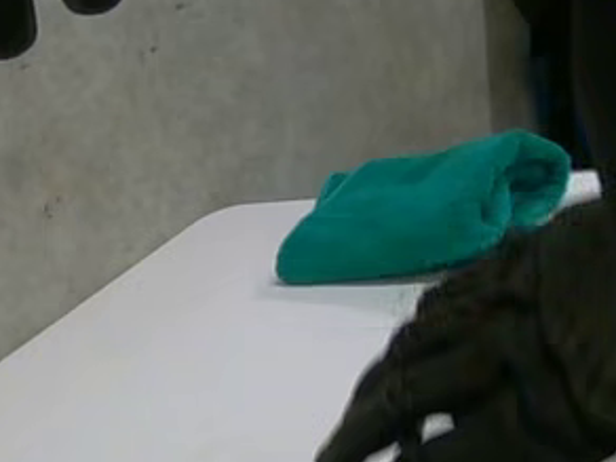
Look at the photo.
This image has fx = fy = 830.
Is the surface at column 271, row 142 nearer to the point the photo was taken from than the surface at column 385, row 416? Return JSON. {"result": false}
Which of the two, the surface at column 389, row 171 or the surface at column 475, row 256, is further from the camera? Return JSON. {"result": "surface at column 389, row 171"}
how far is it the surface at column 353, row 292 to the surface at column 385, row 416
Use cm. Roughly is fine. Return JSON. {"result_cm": 45}
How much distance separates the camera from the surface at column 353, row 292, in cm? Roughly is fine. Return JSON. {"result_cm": 69}
